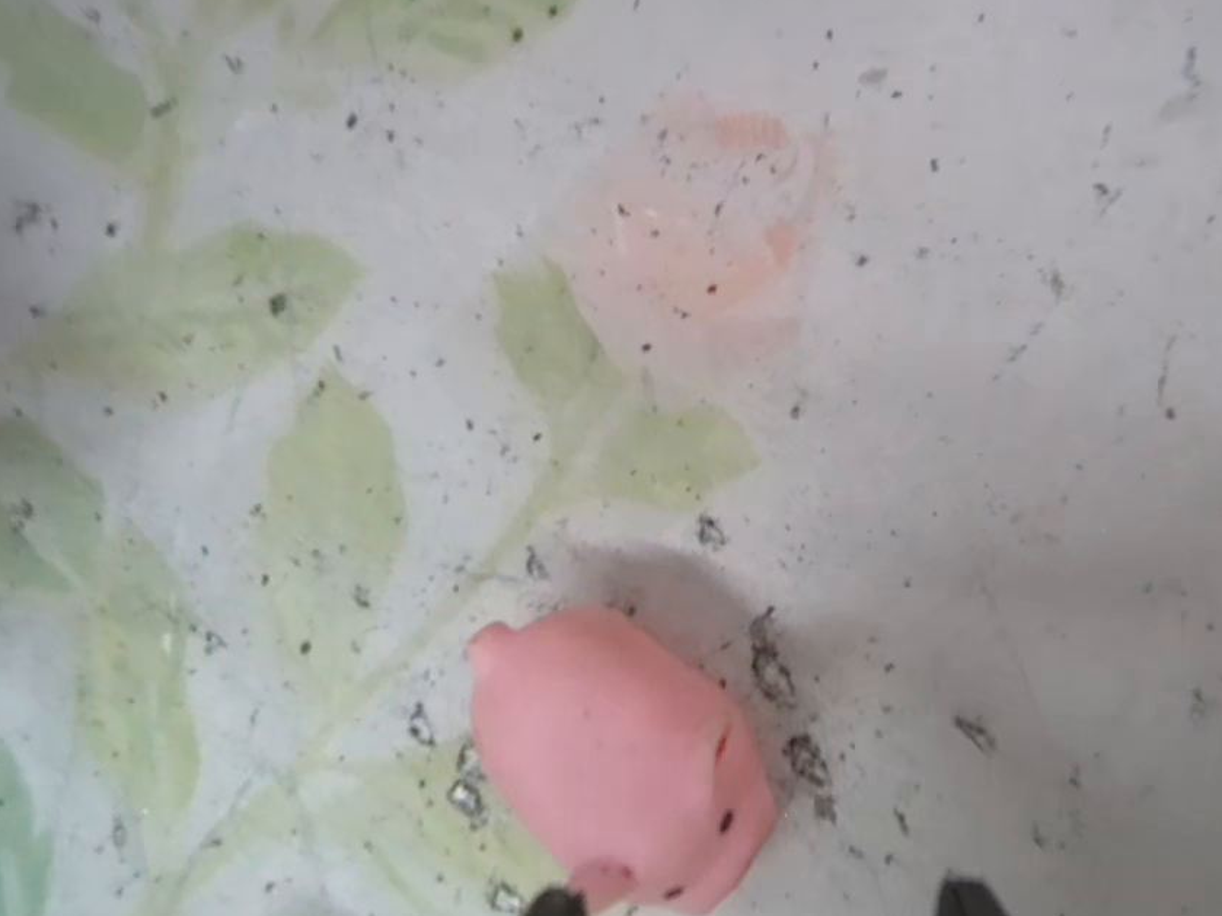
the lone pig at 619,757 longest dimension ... 5 cm
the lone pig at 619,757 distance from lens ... 13 cm
